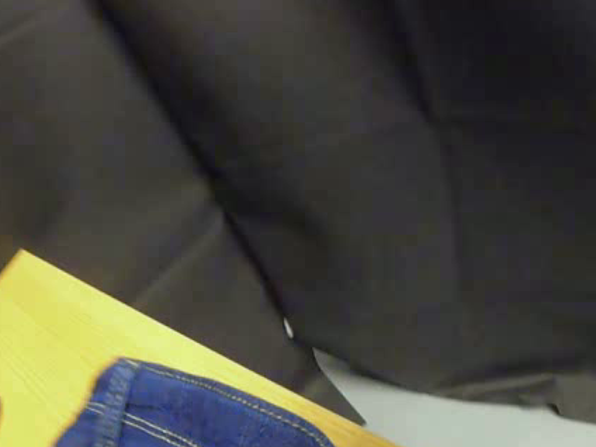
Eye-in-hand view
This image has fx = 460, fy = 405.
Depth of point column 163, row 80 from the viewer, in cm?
41.3
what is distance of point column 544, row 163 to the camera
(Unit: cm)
36.4
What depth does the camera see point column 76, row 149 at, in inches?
14.8
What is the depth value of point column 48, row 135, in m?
0.352
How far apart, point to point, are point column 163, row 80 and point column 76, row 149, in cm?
11.3
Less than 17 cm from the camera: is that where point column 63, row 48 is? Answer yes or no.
no
